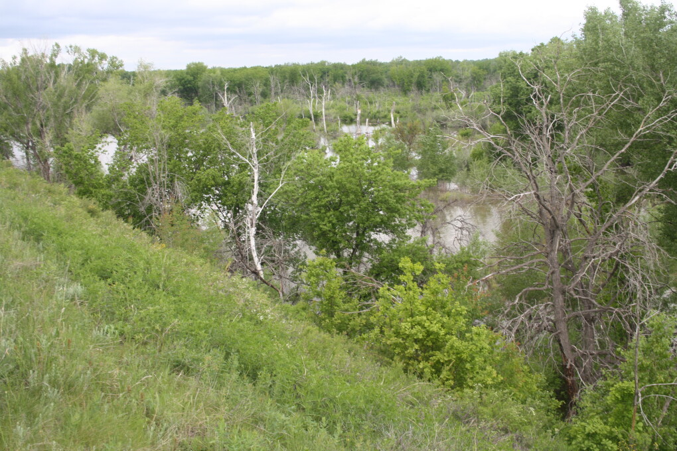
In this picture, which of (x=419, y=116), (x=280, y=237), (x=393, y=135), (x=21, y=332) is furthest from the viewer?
(x=419, y=116)

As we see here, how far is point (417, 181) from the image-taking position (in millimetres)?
18922

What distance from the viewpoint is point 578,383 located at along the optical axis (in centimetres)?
980

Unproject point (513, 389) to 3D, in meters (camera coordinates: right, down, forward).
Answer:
(3.16, 2.97, 8.63)

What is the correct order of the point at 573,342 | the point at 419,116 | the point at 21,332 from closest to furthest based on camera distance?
the point at 21,332
the point at 573,342
the point at 419,116

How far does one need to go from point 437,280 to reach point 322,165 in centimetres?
924

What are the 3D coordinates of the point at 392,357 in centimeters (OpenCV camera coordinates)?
(110, 268, 971)

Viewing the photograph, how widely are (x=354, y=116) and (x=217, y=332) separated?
63640 mm

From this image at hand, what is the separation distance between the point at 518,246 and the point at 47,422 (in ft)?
33.0

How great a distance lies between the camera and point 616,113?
15305 millimetres

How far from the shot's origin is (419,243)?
17688 millimetres

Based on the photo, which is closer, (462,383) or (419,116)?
(462,383)

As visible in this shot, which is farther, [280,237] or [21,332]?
[280,237]

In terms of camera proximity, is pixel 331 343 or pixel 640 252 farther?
pixel 640 252

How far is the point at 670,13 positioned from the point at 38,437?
58.0ft

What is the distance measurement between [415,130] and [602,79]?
3052 cm

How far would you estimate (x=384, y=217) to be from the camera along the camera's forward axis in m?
17.8

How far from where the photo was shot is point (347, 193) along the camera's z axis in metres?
17.9

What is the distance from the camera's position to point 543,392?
9.34m

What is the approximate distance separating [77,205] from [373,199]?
980 centimetres

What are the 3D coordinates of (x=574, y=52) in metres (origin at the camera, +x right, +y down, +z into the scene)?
(8.18, -5.99, 16.56)

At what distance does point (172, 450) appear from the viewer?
369 centimetres

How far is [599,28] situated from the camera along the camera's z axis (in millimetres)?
14906
